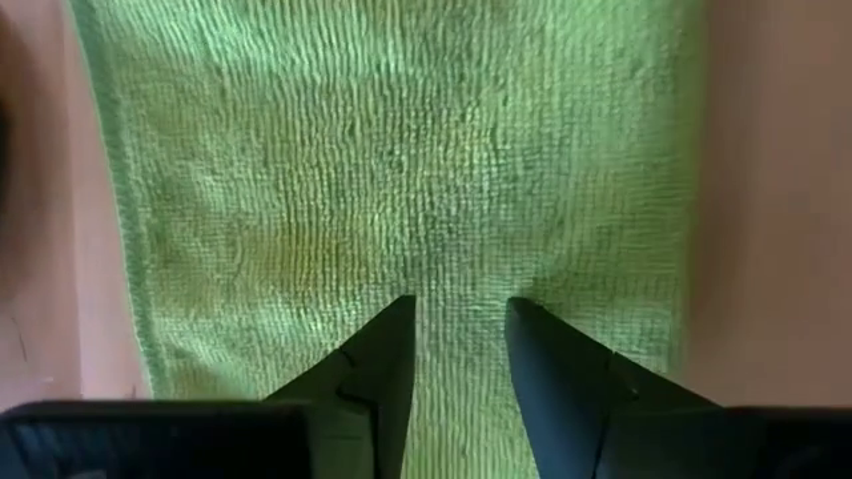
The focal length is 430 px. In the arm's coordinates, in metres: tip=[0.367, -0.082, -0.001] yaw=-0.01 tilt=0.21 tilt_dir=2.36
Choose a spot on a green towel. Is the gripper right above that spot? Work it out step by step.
Green towel: pixel (374, 151)
Spot straight below the gripper: (471, 306)
Offset right in the image ≈ -0.025 m
Offset up in the image ≈ 0.042 m
Image right, in the arm's axes = (cos(yaw), sin(yaw)) = (cos(-0.01), sin(-0.01)) = (1.000, -0.010)
Image up, in the arm's axes = (-sin(yaw), cos(yaw)) = (0.010, 1.000)
Move = offset right · image right + offset up · image up = -0.025 · (1.000, -0.010) + 0.042 · (0.010, 1.000) = (-0.025, 0.042) m
Target = tip + move = (0.367, -0.082) + (-0.025, 0.042) = (0.342, -0.040) m
Length of the move = √((-0.025)² + 0.042²) = 0.049 m
Lined up (within 0.02 m)? 0.049 ≥ 0.02, so no
